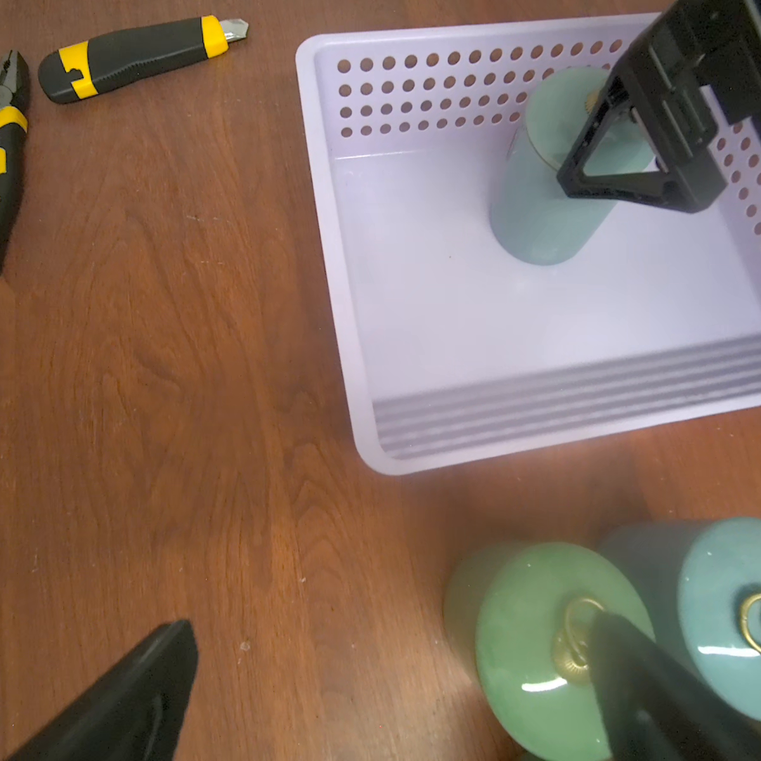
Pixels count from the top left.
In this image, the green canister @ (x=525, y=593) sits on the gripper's right.
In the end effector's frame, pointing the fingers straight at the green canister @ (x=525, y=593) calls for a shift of 2.1 inches right and 2.6 inches down.
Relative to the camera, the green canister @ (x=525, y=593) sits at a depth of 7.1 inches.
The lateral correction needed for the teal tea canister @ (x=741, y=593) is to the right.
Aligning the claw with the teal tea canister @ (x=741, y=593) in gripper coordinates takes 5.9 inches right and 2.7 inches down.
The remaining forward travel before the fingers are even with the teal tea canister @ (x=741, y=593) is 2.6 inches.
